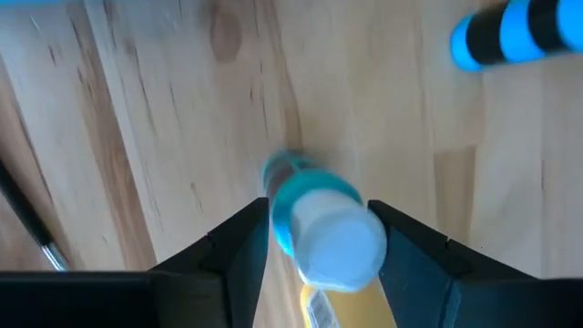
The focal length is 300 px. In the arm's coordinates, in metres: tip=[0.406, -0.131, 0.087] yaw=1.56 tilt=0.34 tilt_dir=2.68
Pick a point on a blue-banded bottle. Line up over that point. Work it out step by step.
Blue-banded bottle: at (313, 214)
Spot straight below the gripper: (320, 217)
Gap right in the picture ≈ -0.007 m
Gap up in the picture ≈ 0.006 m
Picture right, in the arm's axes = (cos(yaw), sin(yaw)) = (cos(1.56), sin(1.56)) = (0.011, 1.000)
Picture up, in the arm's axes = (-sin(yaw), cos(yaw)) = (-1.000, 0.011)
Move = gap right × picture right + gap up × picture up = -0.007 × (0.011, 1.000) + 0.006 × (-1.000, 0.011) = (-0.006, -0.007) m
Goal = tip + move = (0.406, -0.131) + (-0.006, -0.007) = (0.400, -0.138) m
Distance to move = √((-0.006)² + (-0.007)²) = 0.009 m
Lined up before the move (within 0.02 m)? 0.009 < 0.02, so yes
